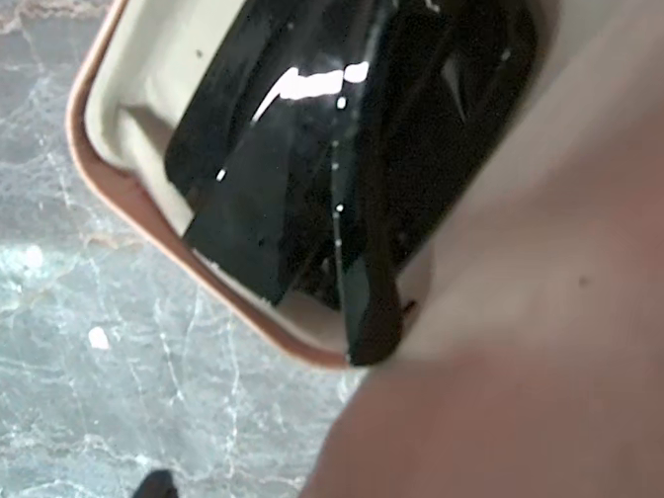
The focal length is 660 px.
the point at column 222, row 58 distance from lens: 10.9cm.
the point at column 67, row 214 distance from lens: 14.2cm.
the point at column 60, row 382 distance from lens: 16.4cm.
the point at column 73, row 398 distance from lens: 16.5cm.
